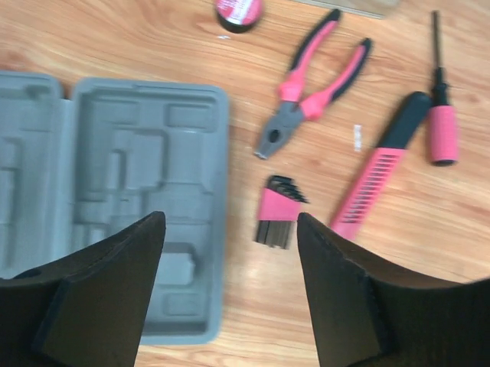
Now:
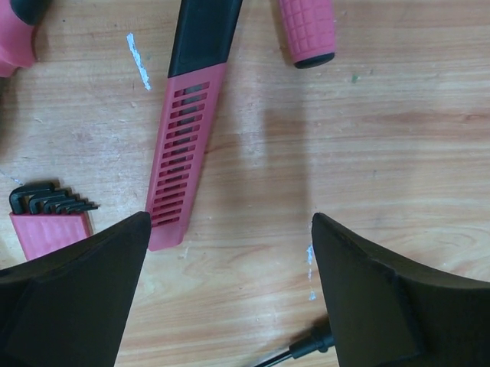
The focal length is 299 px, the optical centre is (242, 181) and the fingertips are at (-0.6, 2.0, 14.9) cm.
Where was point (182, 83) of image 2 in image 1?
[385, 152]
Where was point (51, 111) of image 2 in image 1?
[307, 144]
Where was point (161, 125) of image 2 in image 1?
[360, 170]
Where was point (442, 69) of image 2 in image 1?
out of view
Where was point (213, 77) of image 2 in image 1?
[399, 154]
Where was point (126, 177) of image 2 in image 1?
[329, 191]
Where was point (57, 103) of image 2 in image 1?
[312, 142]
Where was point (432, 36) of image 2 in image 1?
out of view
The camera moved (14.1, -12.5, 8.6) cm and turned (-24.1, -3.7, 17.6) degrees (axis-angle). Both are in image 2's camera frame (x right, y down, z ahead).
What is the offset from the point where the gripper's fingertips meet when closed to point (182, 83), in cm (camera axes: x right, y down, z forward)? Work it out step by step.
Match in image 1: (385, 152)
Lens distortion: small
Without the rotation = (385, 152) rotated by (24.1, 3.7, -17.6) degrees = (398, -50)
Shift in x = 398 − 182 = 216 px
Pixels from centre = 398 − 242 = 156 px
Depth = (focal length × move right − pixels from centre × move ahead) ÷ shift = (299 × 14.1 − 156 × 8.6) ÷ 216 = (4215.9 − 1341.6) ÷ 216 = 2874.3 ÷ 216 = 13.3 cm
Right of the camera = (x − centre x) × depth ÷ focal length = (182 − 242) × 13.3 ÷ 299 = -2.7 cm
Down from the camera = (y − centre y) × depth ÷ focal length = (83 − 181) × 13.3 ÷ 299 = -4.4 cm
From the fingertips = (right, down, depth) − fingertips = (-2.7, -4.4, 13.3) − (-0.6, 2.0, 14.9) = (-2.1, -6.4, -1.6) cm
Between the fingers? no
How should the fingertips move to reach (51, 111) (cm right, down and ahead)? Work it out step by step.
Match in image 1: (307, 144)
Lens distortion: small
Without the rotation = (307, 144) rotated by (24.1, 3.7, -17.6) degrees = (302, -26)
Shift in x = 302 − 51 = 251 px
Pixels from centre = 302 − 242 = 60 px
Depth = (focal length × move right − pixels from centre × move ahead) ÷ shift = (299 × 14.1 − 60 × 8.6) ÷ 251 = (4215.9 − 516) ÷ 251 = 3699.9 ÷ 251 = 14.7 cm
Right of the camera = (x − centre x) × depth ÷ focal length = (51 − 242) × 14.7 ÷ 299 = -9.4 cm
Down from the camera = (y − centre y) × depth ÷ focal length = (111 − 181) × 14.7 ÷ 299 = -3.4 cm
From the fingertips = (right, down, depth) − fingertips = (-9.4, -3.4, 14.7) − (-0.6, 2.0, 14.9) = (-8.8, -5.4, -0.2) cm
Between the fingers? no
